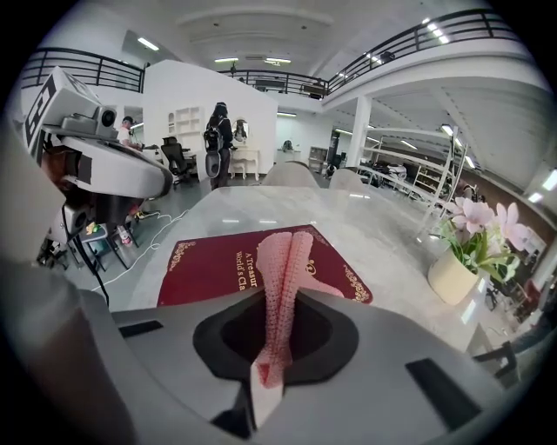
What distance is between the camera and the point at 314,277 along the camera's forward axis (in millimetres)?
140

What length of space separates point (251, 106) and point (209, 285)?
12.692 ft

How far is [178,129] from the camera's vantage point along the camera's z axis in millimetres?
2471

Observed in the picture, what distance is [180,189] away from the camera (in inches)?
96.87

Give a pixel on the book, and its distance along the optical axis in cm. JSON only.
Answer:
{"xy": [208, 264], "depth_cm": 14.0}

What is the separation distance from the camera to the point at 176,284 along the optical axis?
11.0 cm

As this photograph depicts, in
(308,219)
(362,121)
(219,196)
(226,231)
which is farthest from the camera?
(362,121)

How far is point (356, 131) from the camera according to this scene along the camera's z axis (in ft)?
7.751

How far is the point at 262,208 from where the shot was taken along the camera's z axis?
371 mm

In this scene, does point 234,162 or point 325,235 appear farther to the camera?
point 234,162

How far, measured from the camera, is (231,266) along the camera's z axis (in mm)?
143

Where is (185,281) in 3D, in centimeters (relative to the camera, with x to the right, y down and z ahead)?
(-10.3, 6.5, 11.6)

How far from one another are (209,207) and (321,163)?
5.783 m

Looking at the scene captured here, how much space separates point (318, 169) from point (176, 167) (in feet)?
16.388

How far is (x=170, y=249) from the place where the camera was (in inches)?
8.02

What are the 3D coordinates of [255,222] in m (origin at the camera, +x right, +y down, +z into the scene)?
(-0.060, 0.003, 0.308)

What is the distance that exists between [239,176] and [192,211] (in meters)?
3.387

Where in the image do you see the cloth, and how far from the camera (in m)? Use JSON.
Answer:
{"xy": [284, 261], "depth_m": 0.090}

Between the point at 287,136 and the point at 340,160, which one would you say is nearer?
the point at 287,136
